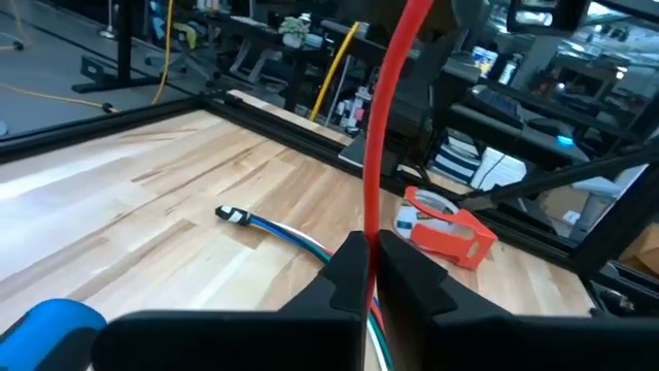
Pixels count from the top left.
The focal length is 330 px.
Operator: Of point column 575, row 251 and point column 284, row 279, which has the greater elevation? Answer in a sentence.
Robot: It's point column 575, row 251.
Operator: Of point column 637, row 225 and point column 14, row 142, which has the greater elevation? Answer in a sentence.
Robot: Point column 637, row 225 is higher.
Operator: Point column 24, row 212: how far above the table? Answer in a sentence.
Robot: It's 0.0 cm up.
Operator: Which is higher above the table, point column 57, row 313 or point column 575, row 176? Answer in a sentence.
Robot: Point column 575, row 176 is higher.
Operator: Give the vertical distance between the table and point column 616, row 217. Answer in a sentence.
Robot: Its height is 10.8 cm.
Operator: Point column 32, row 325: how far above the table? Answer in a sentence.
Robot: It's 11.2 cm up.
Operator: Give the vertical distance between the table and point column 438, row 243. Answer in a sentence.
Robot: It's 2.5 cm up.
